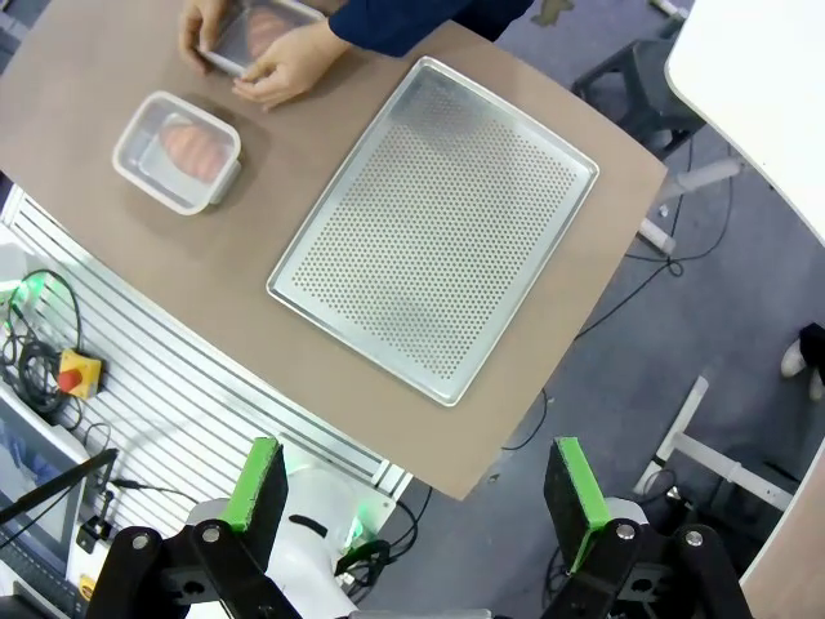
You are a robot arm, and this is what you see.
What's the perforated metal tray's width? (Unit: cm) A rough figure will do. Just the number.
31
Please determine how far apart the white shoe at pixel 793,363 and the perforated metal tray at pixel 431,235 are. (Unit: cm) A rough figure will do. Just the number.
187
